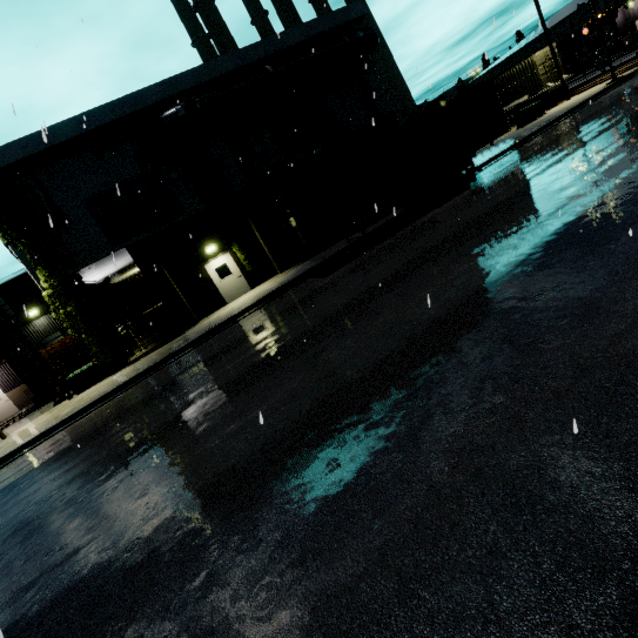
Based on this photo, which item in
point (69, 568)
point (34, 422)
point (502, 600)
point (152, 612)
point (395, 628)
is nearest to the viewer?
point (502, 600)

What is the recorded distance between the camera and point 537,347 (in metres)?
4.25

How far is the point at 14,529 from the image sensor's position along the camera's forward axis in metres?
7.41

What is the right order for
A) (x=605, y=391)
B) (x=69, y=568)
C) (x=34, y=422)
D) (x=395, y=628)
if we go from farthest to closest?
(x=34, y=422), (x=69, y=568), (x=605, y=391), (x=395, y=628)

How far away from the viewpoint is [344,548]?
3.20m

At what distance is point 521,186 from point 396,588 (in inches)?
481

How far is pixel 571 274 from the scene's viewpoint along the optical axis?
529 cm

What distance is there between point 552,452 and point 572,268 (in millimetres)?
3523

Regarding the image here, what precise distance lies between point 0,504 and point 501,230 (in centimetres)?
1376

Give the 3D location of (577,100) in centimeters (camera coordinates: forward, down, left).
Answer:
(2365, -1398, -1651)

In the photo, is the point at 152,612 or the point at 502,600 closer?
the point at 502,600

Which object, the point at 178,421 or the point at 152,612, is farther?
the point at 178,421

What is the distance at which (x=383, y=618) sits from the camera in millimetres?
2562

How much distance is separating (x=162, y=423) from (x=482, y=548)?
762 centimetres

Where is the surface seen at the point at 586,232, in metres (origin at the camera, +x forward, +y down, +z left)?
(6.27, -1.46, -4.49)

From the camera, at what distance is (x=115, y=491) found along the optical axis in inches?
259

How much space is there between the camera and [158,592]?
3.86m

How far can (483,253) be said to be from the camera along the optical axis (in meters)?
7.91

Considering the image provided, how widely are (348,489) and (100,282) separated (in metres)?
28.0

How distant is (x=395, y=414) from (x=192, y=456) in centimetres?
368

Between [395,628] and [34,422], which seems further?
[34,422]

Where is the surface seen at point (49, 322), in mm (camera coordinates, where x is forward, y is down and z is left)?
(25360, 220, 18166)

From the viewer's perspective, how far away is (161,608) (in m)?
3.65
